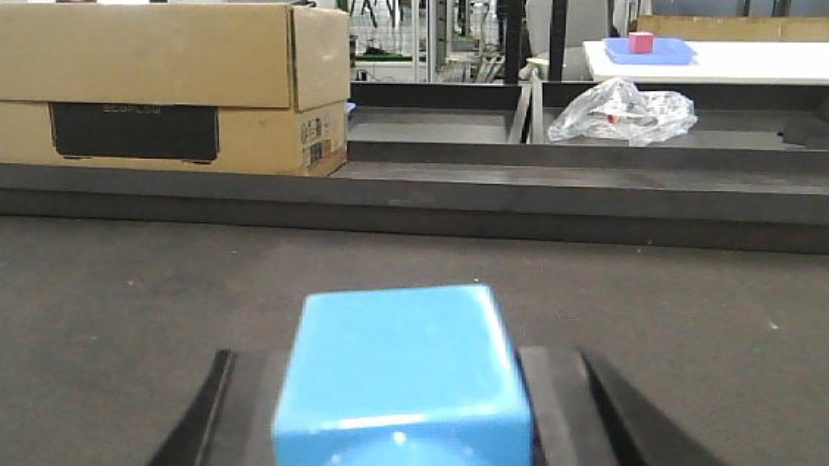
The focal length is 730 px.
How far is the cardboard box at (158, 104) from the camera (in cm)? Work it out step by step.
Real size ≈ 21.3 cm
Opposite edges: (158, 5), (158, 168)
Size in the image = 168 - 5 = 163 px
Depth = focal length * real size / size in the image = 730 * 21.3 / 163 = 95.4 cm
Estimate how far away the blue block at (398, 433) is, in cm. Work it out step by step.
Real size ≈ 2.9 cm
Opposite edges: (274, 433), (531, 433)
Size in the image = 531 - 274 = 257 px
Depth = focal length * real size / size in the image = 730 * 2.9 / 257 = 8.2 cm
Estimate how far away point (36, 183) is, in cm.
100.1
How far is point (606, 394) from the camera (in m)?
0.09
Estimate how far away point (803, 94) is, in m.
1.62
